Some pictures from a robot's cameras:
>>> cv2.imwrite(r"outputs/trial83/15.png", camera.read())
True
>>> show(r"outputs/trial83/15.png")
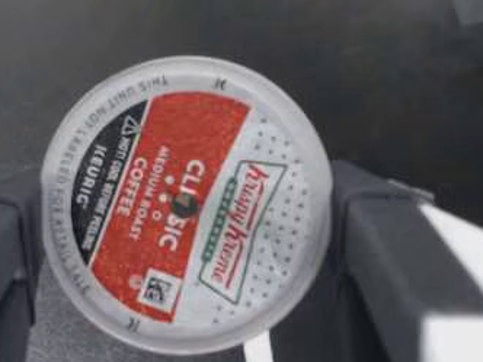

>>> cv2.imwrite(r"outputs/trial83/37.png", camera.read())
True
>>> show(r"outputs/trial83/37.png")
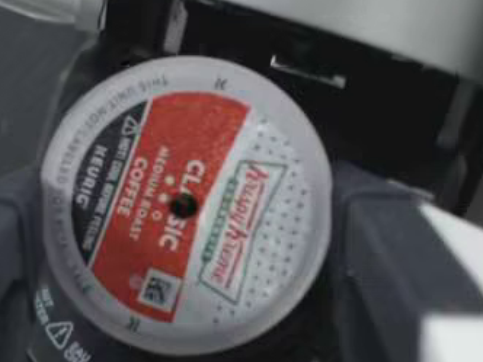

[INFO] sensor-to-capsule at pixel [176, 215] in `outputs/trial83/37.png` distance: 5 in.
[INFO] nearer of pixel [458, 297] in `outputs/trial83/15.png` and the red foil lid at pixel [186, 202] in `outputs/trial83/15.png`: Pixel [458, 297] in `outputs/trial83/15.png`.
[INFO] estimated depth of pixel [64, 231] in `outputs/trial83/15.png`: 5 in.
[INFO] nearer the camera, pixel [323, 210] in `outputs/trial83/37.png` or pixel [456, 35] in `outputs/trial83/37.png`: Pixel [323, 210] in `outputs/trial83/37.png`.
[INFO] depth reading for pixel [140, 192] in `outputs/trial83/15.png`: 5 in.
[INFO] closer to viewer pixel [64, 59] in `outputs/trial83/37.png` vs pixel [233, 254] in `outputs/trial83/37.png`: Pixel [233, 254] in `outputs/trial83/37.png`.
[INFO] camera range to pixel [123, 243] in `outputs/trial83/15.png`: 5 in.
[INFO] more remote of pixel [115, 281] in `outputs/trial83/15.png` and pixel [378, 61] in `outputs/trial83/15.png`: Pixel [378, 61] in `outputs/trial83/15.png`.
